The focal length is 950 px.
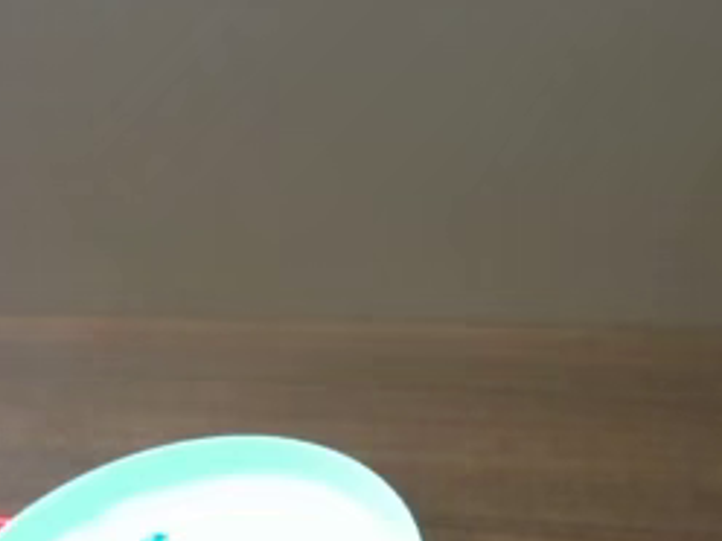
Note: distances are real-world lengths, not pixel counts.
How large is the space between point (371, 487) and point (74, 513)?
0.419 feet

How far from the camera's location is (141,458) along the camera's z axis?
424 mm

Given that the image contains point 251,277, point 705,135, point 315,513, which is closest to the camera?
point 315,513

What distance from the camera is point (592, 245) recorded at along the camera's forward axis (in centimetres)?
59.8

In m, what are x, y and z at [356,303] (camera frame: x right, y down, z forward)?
(-0.001, 0.024, 0.653)

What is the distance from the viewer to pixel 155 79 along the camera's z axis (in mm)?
629

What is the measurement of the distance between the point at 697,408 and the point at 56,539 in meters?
0.329

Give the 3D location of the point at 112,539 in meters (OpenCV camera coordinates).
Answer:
(-0.103, 0.113, 0.400)

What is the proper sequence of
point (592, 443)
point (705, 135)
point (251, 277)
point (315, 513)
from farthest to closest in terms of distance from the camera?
point (251, 277), point (705, 135), point (592, 443), point (315, 513)

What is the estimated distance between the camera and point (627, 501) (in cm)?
42.5

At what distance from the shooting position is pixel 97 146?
0.655 meters

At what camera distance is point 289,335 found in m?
0.637

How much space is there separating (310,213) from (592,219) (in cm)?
18.5

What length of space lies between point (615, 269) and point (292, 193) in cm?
21.7

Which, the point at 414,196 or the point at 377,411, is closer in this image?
the point at 377,411

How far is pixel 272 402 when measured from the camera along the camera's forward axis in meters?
0.553

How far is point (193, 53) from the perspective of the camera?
0.616m

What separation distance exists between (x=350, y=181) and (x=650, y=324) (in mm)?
217

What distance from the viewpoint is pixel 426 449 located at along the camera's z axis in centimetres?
48.7

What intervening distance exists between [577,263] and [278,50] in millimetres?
230

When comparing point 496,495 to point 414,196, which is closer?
point 496,495

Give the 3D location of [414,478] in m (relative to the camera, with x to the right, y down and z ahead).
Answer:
(0.028, 0.103, 0.461)

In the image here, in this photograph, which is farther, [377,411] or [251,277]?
[251,277]
